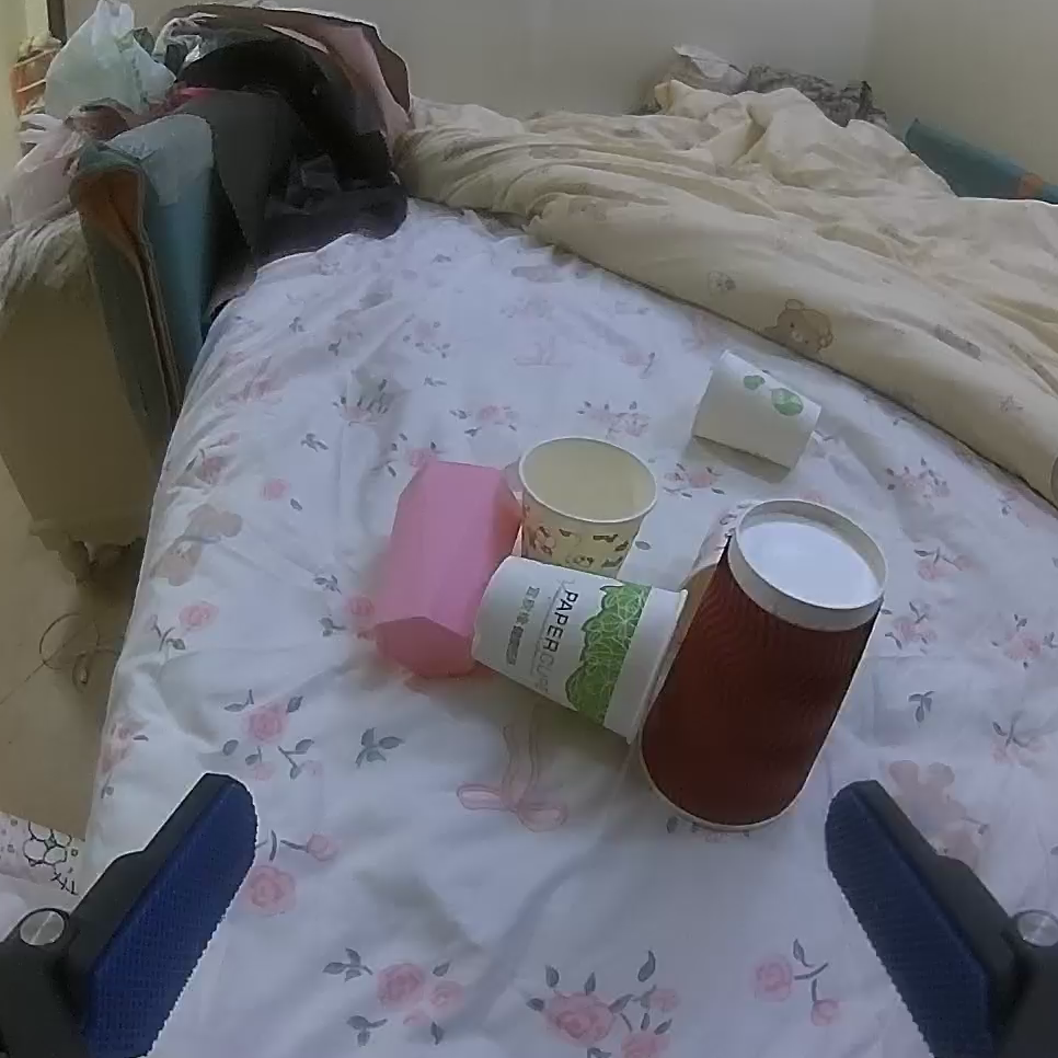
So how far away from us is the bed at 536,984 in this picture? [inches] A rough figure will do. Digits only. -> 9
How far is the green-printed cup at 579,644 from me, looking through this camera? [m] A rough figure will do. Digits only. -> 0.28
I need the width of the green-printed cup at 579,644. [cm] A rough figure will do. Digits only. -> 6
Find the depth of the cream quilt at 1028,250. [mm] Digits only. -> 676
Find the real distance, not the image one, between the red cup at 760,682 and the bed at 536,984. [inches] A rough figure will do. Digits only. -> 6
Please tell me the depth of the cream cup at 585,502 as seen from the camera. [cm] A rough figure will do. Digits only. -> 33
